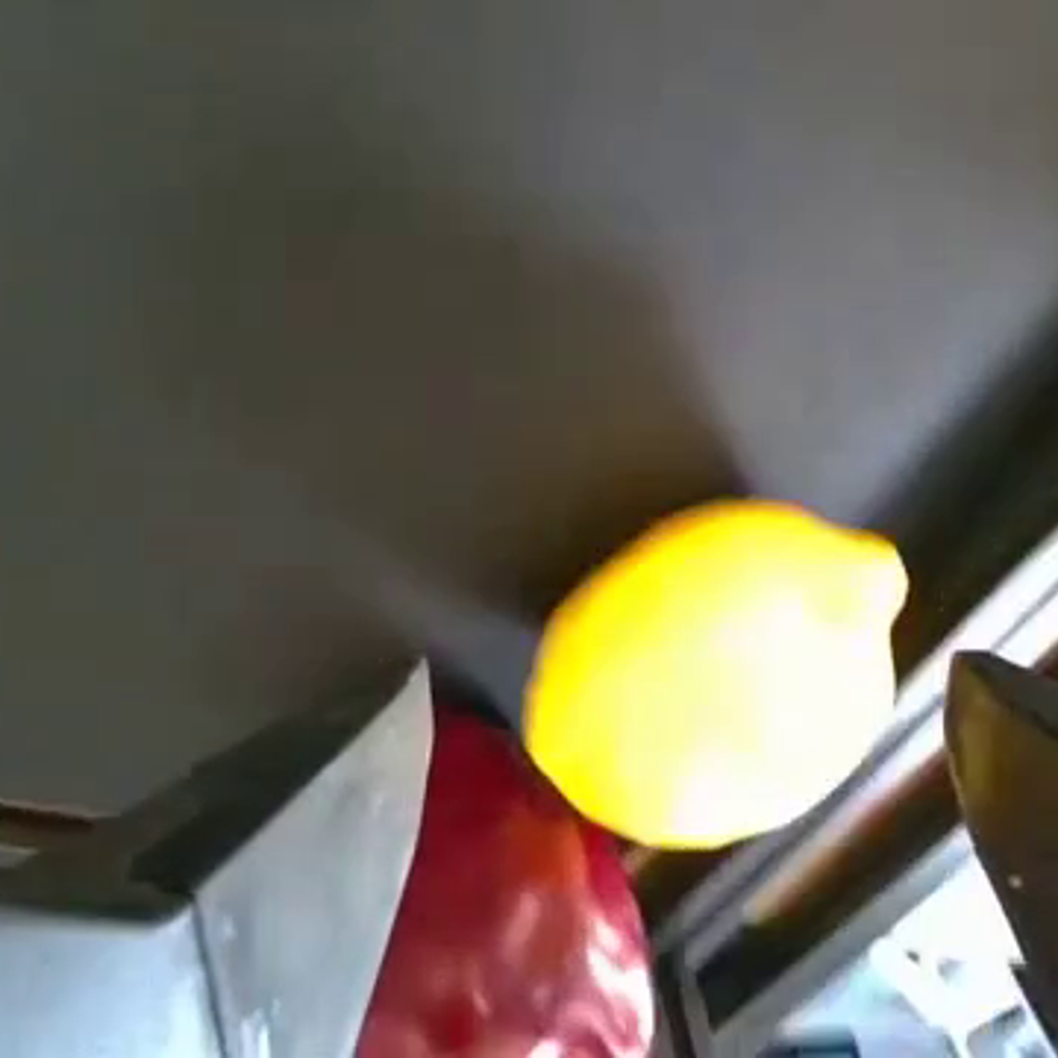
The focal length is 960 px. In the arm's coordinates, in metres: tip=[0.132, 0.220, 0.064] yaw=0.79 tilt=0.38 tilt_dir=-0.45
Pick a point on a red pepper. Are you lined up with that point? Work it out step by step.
Red pepper: at (512, 971)
Spot straight below the gripper: (620, 350)
Gap right in the image ~ -0.026 m
Gap up in the image ~ -0.068 m
Image right, in the arm's axes = (cos(yaw), sin(yaw)) = (cos(0.79), sin(0.79)) = (0.704, 0.710)
Image up, in the arm's axes = (-sin(yaw), cos(yaw)) = (-0.710, 0.704)
Move = gap right * image right + gap up * image up = -0.026 * (0.704, 0.710) + (-0.068) * (-0.710, 0.704) = (0.030, -0.066) m
New position = tip + move = (0.132, 0.220) + (0.030, -0.066) = (0.162, 0.154) m
Distance to move = sqrt(0.030**2 + (-0.066)**2) = 0.072 m
Lined up (within 0.02 m)? 0.072 >= 0.02, so no
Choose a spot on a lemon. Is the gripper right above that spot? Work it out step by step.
Lemon: at (709, 695)
Spot straight below the gripper: (620, 350)
Gap right in the image ~ 0.010 m
Gap up in the image ~ -0.038 m
Image right, in the arm's axes = (cos(yaw), sin(yaw)) = (cos(0.79), sin(0.79)) = (0.704, 0.710)
Image up, in the arm's axes = (-sin(yaw), cos(yaw)) = (-0.710, 0.704)
Move = gap right * image right + gap up * image up = 0.010 * (0.704, 0.710) + (-0.038) * (-0.710, 0.704) = (0.034, -0.020) m
New position = tip + move = (0.132, 0.220) + (0.034, -0.020) = (0.166, 0.200) m
Distance to move = sqrt(0.034**2 + (-0.020)**2) = 0.039 m
Lined up (within 0.02 m)? 0.039 >= 0.02, so no
